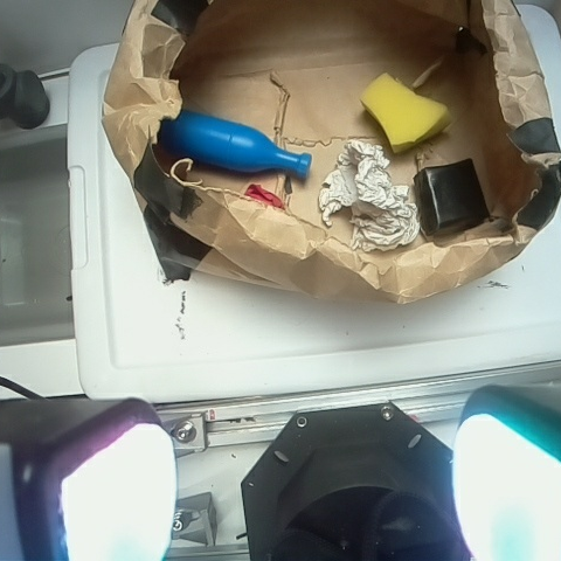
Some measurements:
How wide do my fingers need to spread to hold the black box?
Options: 21mm | 10mm | 5mm | 45mm

45mm

